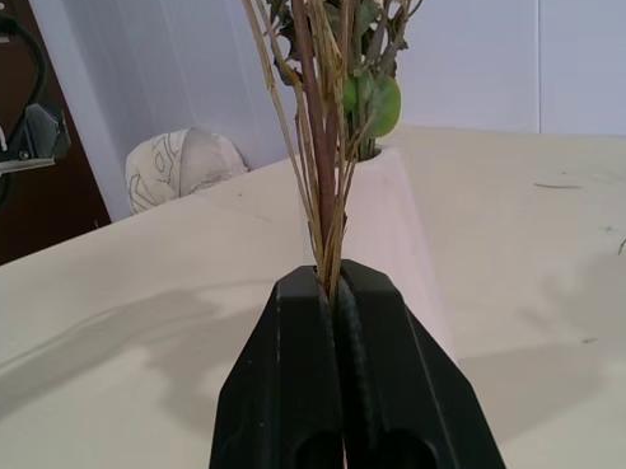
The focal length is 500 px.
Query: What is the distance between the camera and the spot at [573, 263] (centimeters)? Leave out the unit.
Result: 39.6
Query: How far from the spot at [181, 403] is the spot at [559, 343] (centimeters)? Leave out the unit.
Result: 23.8
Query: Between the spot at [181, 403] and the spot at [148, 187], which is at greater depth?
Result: spot at [148, 187]
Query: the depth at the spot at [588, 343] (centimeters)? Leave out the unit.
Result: 30.4
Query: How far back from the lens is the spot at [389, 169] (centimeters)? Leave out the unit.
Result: 20.6
